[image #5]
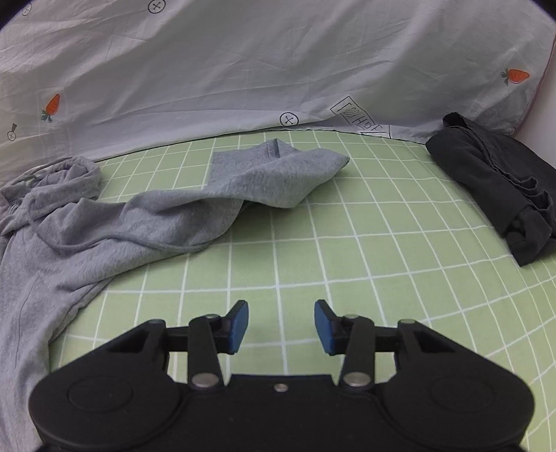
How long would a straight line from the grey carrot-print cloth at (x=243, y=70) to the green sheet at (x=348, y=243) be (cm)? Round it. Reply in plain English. Looks like 30 cm.
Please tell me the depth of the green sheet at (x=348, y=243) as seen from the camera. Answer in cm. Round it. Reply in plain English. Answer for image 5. About 23 cm.
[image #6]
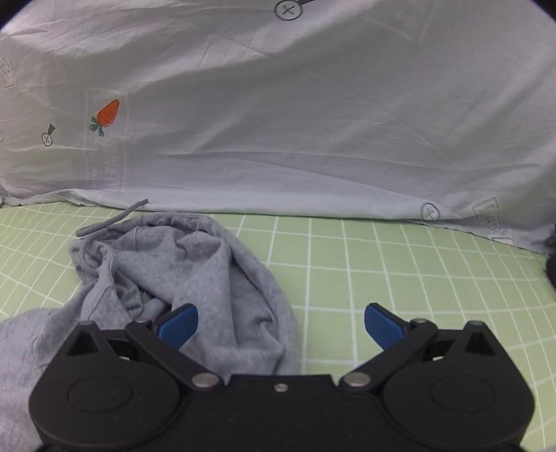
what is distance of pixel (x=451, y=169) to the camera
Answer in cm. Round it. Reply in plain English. About 26 cm.
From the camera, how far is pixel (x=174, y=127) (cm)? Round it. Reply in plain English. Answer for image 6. About 28 cm from the camera.
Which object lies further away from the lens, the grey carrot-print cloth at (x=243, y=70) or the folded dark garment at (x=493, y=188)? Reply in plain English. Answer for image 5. It would be the grey carrot-print cloth.
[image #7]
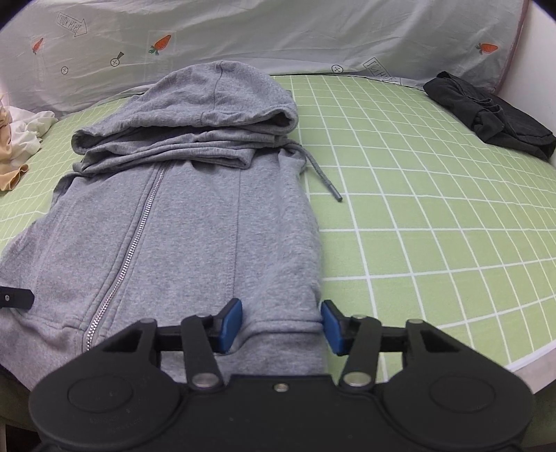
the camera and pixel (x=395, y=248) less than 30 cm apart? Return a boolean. true
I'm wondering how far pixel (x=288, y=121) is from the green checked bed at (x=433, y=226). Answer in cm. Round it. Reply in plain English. About 18 cm apart.
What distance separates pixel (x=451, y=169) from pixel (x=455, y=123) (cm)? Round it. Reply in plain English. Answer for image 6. It comes to 6 cm.
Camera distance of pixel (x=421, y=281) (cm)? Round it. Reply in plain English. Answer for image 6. Pixel (x=421, y=281) sits about 23 cm away.
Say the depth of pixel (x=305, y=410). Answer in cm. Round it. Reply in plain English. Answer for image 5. Roughly 5 cm from the viewpoint.
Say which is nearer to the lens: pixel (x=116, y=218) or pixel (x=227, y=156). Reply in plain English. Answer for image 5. Pixel (x=116, y=218), it seems.
